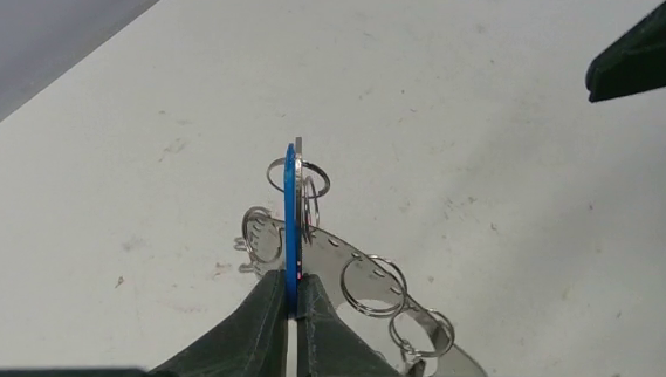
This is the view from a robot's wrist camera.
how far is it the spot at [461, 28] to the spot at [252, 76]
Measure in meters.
Around 0.250 m.
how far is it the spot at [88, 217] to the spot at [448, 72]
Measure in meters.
Around 0.412 m.
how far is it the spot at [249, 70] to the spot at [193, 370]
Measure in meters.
Around 0.554 m.
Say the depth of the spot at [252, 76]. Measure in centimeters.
Close to 59.3 cm.
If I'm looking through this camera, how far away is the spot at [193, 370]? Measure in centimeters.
About 7.4 cm from the camera.
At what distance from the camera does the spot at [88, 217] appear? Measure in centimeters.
50.0 cm.
